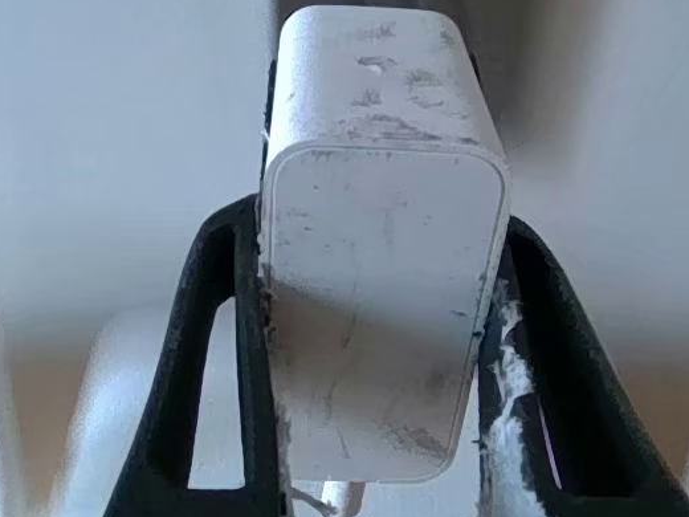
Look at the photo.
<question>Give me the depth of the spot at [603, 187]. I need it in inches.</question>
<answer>It's 14.1 in away.</answer>
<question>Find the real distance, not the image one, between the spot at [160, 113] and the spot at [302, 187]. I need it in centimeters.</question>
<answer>It's about 23.1 cm.</answer>
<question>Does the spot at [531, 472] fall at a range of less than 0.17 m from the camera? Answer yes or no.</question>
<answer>yes</answer>
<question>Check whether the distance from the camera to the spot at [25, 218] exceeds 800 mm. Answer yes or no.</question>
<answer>no</answer>
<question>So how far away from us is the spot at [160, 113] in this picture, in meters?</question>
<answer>Approximately 0.324 m.</answer>
